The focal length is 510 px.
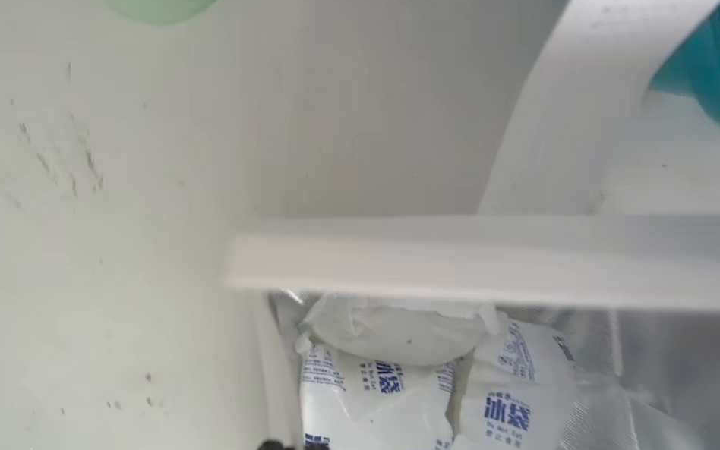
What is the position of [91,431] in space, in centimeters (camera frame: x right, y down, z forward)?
(-18.2, 13.0, 33.8)

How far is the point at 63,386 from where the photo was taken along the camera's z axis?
333mm

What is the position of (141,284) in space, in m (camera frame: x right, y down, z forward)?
(-0.147, 0.037, 0.333)

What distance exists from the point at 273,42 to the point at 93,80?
0.401ft

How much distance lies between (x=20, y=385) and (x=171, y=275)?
12.4cm

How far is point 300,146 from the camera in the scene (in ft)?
1.103

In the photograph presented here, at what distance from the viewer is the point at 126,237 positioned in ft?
1.079

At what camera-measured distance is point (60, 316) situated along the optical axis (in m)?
0.329

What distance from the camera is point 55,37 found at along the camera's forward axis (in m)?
0.311

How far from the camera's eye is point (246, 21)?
0.325 meters

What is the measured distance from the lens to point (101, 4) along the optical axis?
0.313m

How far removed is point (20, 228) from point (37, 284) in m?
0.037

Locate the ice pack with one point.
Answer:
(375, 405)

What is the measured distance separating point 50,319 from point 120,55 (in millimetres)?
173

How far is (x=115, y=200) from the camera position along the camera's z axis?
326 mm
